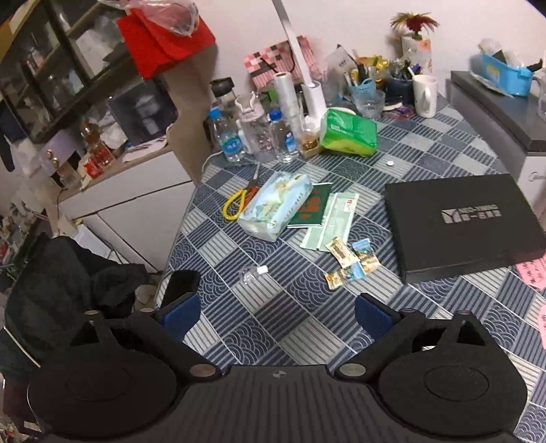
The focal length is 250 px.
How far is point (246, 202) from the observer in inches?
23.80

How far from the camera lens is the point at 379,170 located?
558mm

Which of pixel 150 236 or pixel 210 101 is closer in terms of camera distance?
pixel 210 101

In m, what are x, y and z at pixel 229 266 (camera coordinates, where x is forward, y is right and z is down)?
(0.514, -0.102, 0.066)

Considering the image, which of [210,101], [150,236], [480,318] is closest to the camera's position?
[480,318]

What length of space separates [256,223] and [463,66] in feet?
3.590

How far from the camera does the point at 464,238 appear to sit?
35.2 centimetres

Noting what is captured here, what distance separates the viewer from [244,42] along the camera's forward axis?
78.2 centimetres

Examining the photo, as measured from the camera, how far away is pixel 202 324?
1.477 ft

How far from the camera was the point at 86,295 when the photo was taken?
0.461m

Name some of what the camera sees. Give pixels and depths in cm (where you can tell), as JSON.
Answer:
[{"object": "green booklet", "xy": [309, 208], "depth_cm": 52.4}, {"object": "pale green packet", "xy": [332, 222], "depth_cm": 49.1}, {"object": "tiny clear bottle", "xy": [250, 272]}, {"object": "green pack", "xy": [349, 133], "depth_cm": 56.6}, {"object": "tissue pack", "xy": [276, 208], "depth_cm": 49.0}]

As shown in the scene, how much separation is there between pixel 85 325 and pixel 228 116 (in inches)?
28.11

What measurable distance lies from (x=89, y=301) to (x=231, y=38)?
39.42 inches

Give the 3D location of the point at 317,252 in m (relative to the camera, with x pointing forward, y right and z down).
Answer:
(0.475, 0.071, 0.033)

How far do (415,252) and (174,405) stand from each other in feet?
1.332

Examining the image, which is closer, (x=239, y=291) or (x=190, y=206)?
(x=239, y=291)

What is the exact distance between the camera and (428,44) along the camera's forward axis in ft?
1.938

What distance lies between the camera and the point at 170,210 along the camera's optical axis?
39.41 inches
